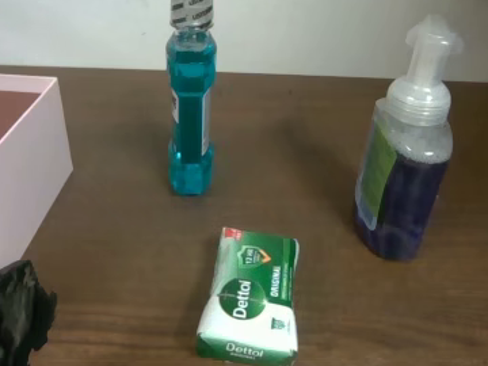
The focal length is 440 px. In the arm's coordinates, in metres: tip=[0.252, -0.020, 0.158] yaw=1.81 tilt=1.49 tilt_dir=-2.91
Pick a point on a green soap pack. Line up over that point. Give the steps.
Green soap pack: at (247, 328)
Where the gripper would land: below the picture
Error right in the picture ≈ 0.006 m
Error up in the picture ≈ 0.091 m
Picture right, in the arm's axes = (cos(yaw), sin(yaw)) = (cos(1.81), sin(1.81)) = (-0.237, 0.972)
Picture up, in the arm's axes = (-sin(yaw), cos(yaw)) = (-0.972, -0.237)
Move = error right × picture right + error up × picture up = 0.006 × (-0.237, 0.972) + 0.091 × (-0.972, -0.237) = (-0.090, -0.016) m
Target = tip + move = (0.252, -0.020) + (-0.090, -0.016) = (0.162, -0.036) m
Distance to move = √((-0.090)² + (-0.016)²) = 0.091 m
Lined up before moving (within 0.02 m)? 0.091 ≥ 0.02, so no
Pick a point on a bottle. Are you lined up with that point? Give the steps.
Bottle: at (410, 147)
Where the gripper would land: below the picture
Error right in the picture ≈ 0.110 m
Error up in the picture ≈ 0.184 m
Picture right, in the arm's axes = (cos(yaw), sin(yaw)) = (cos(1.81), sin(1.81)) = (-0.237, 0.972)
Picture up, in the arm's axes = (-sin(yaw), cos(yaw)) = (-0.972, -0.237)
Move = error right × picture right + error up × picture up = 0.110 × (-0.237, 0.972) + 0.184 × (-0.972, -0.237) = (-0.205, 0.063) m
Target = tip + move = (0.252, -0.020) + (-0.205, 0.063) = (0.047, 0.043) m
Distance to move = √((-0.205)² + 0.063²) = 0.214 m
Lined up (within 0.02 m)? 0.214 ≥ 0.02, so no
